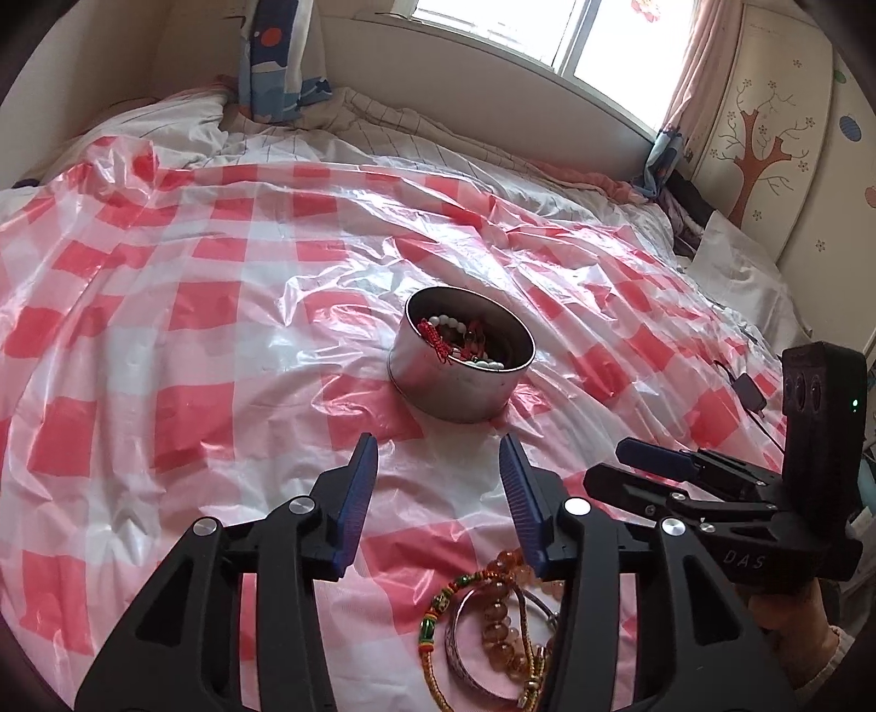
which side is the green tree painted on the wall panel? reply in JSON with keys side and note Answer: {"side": "right", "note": "the painted tree is orange-brown, not green"}
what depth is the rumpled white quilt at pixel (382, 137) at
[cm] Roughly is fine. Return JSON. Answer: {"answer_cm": 75}
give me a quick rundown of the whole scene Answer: Looks like a bedroom, with a shiny checked sheet spread over a bed under a bright window. A metal container with beaded items sits in the middle, and more bracelets lie near the gripper jaws in front. A second black gripper is held by a hand on the right.
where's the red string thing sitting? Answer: It's inside the round container, next to some white beads.
